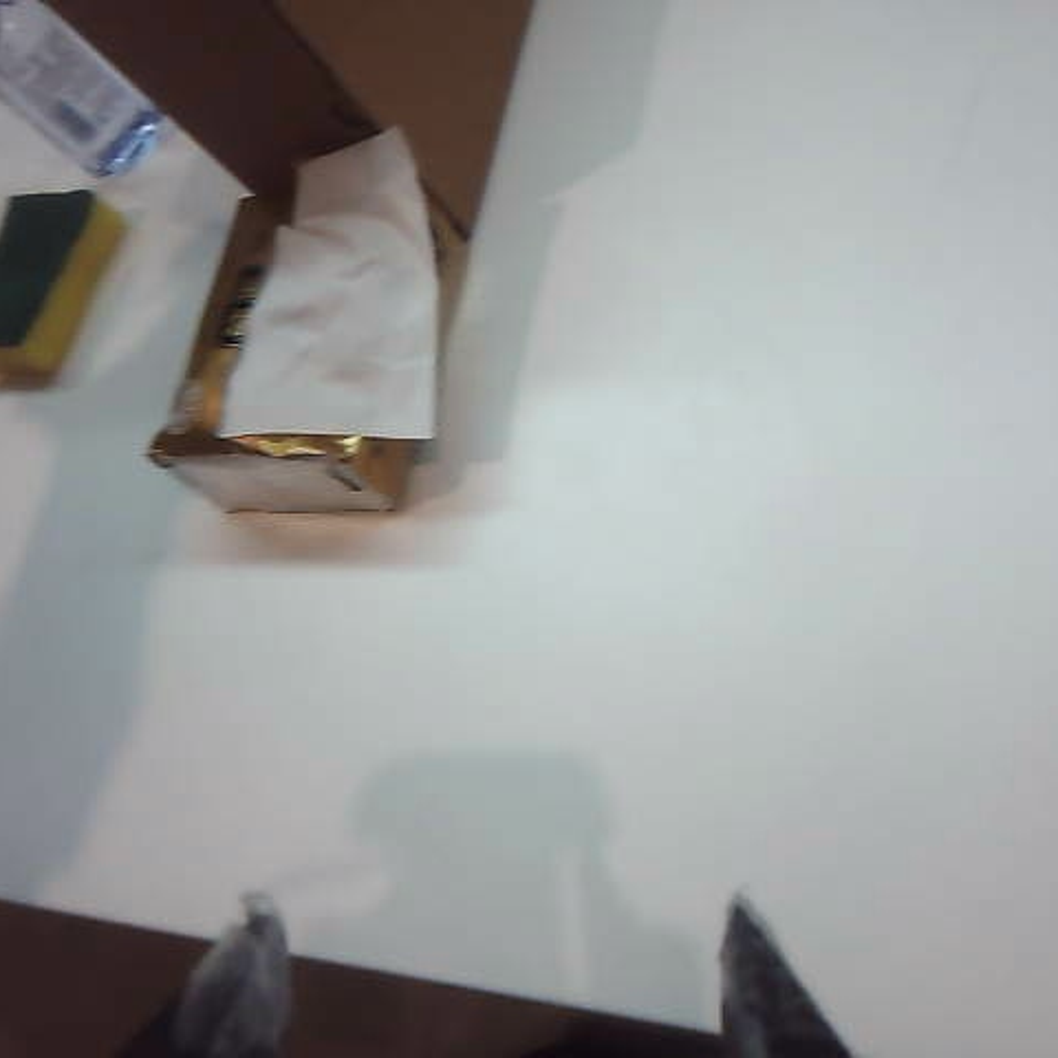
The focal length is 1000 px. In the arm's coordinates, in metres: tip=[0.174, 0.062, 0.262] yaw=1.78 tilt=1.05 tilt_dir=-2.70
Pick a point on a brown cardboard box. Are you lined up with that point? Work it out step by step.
Brown cardboard box: at (265, 78)
Going straight down, the gripper lands at: (874, 995)
Offset right in the picture ≈ -0.188 m
Offset up in the picture ≈ 0.322 m
Picture right, in the arm's axes = (cos(yaw), sin(yaw)) = (cos(1.78), sin(1.78)) = (-0.208, 0.978)
Picture up, in the arm's axes = (-sin(yaw), cos(yaw)) = (-0.978, -0.208)
Move = offset right × picture right + offset up × picture up = -0.188 × (-0.208, 0.978) + 0.322 × (-0.978, -0.208) = (-0.276, -0.251) m
Target = tip + move = (0.174, 0.062) + (-0.276, -0.251) = (-0.102, -0.189) m
Distance to move = √((-0.276)² + (-0.251)²) = 0.373 m
Lined up (within 0.02 m)? 0.373 ≥ 0.02, so no
